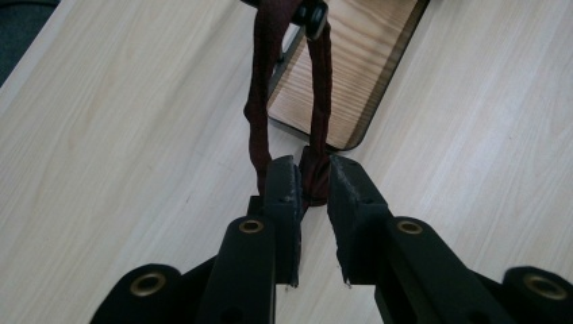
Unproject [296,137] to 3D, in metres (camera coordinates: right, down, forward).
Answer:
(0.010, -0.024, 0.286)

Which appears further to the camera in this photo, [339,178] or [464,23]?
[464,23]

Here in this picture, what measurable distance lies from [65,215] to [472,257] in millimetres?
393

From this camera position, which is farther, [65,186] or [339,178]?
[65,186]

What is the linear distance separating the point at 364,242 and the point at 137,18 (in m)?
0.358

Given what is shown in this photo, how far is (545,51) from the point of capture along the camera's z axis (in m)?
0.284

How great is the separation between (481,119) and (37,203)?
0.451 m

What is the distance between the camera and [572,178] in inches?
10.39

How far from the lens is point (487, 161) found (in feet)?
0.892

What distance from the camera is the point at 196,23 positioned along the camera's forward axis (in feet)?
1.041

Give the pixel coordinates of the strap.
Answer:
(318, 101)

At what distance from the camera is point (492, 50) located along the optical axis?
288mm

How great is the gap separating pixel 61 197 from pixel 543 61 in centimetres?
49.9

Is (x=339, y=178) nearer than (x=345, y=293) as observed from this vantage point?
Yes

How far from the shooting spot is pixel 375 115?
28.6cm

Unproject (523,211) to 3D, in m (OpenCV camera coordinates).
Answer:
(0.214, 0.044, 0.263)

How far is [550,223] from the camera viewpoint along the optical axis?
0.260 metres

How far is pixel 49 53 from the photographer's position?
326 millimetres
